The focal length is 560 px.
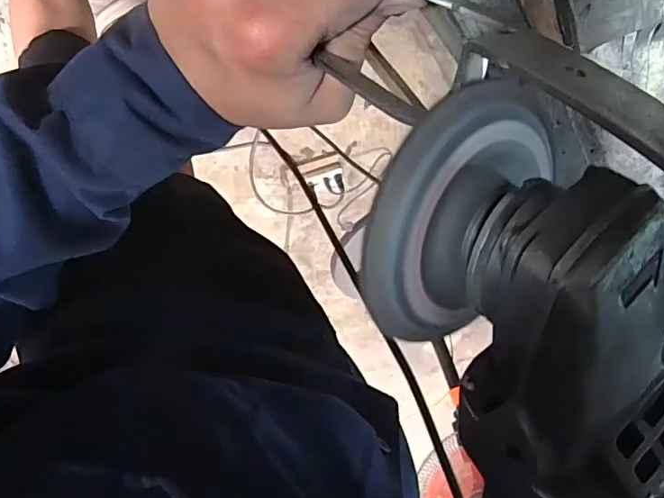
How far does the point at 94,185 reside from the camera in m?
0.21

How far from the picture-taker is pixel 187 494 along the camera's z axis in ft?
0.57

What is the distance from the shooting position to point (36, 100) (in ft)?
0.70

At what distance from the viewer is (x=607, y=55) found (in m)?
0.21

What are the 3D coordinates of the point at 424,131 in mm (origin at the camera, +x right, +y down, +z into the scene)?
(24, -29, 137)

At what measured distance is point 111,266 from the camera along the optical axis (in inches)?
14.14

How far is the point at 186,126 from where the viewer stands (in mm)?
222

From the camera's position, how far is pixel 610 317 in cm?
10.8

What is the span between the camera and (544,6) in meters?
0.19

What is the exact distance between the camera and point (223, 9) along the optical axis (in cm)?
16.6
